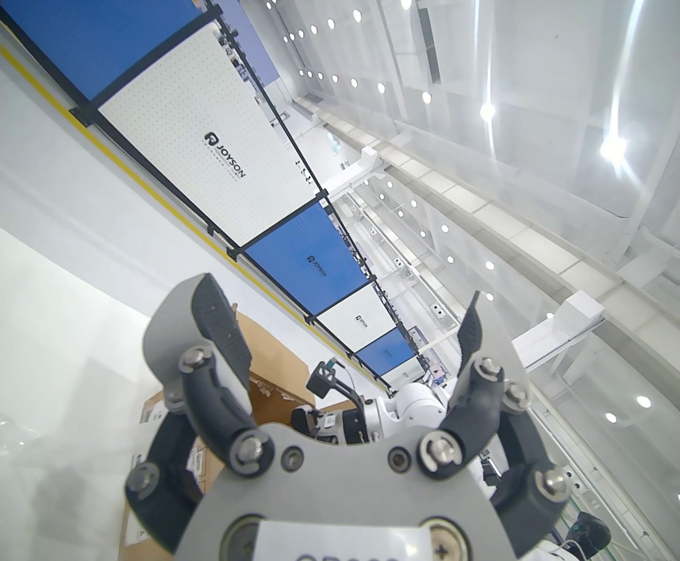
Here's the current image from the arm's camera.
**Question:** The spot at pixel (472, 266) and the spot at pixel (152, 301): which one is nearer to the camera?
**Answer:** the spot at pixel (152, 301)

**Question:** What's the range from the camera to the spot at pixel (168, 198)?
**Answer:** around 2.09 metres

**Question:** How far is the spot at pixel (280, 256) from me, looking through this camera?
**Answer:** around 2.88 metres

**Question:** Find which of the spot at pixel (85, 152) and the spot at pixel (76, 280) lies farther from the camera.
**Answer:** the spot at pixel (85, 152)

